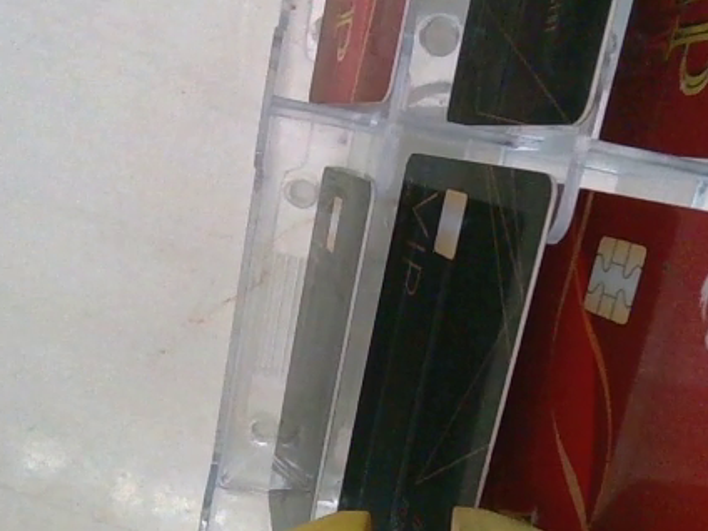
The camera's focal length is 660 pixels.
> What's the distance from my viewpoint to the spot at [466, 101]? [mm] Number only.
118
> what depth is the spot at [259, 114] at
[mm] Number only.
158
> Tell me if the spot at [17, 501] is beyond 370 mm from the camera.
nope
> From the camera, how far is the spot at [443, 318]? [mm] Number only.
103
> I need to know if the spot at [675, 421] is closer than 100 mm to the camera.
yep
